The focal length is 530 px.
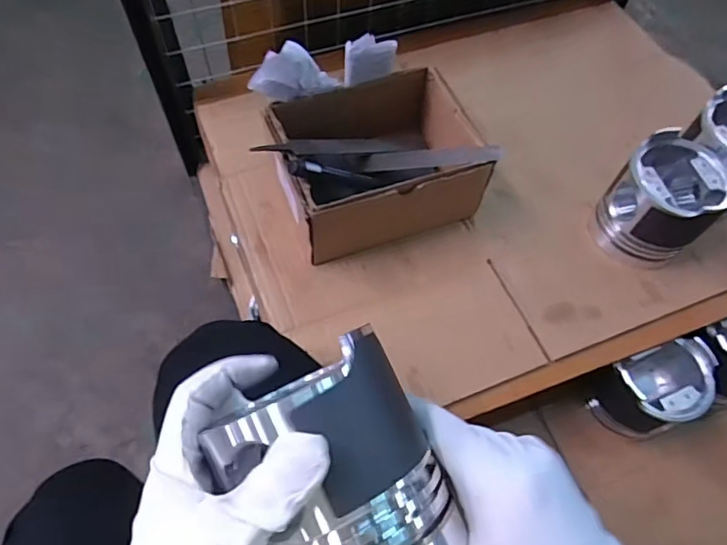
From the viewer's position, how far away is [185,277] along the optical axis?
0.91 m

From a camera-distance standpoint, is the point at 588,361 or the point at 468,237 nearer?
the point at 588,361

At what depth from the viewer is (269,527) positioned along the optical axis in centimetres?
20.0

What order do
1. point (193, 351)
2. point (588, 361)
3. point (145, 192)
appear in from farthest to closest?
1. point (145, 192)
2. point (588, 361)
3. point (193, 351)

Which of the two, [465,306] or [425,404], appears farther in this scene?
[465,306]

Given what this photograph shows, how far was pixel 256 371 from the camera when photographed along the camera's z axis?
273 mm

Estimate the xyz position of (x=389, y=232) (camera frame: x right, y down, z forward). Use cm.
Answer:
(2.6, -4.1, 54.5)

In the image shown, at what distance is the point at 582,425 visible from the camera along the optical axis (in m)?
0.61

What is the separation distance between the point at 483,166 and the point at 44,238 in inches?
31.86

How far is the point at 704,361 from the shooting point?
0.55 m

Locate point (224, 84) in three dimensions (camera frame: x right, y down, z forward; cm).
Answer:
(-18.3, -24.8, 69.8)

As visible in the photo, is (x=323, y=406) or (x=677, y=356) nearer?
(x=323, y=406)

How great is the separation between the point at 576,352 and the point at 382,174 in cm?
26.2

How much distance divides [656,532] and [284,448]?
0.55m

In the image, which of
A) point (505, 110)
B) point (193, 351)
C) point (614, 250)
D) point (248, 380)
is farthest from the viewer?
point (505, 110)

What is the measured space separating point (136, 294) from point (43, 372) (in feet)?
0.59

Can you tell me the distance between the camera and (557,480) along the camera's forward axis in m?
0.25

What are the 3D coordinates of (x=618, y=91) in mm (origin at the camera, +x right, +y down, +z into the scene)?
(339, -241, 723)

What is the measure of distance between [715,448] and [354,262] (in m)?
0.46

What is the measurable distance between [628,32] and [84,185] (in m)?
0.95

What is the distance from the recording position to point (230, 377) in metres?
0.27

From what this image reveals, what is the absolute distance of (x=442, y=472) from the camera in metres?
0.26

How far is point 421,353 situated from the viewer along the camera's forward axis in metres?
0.53
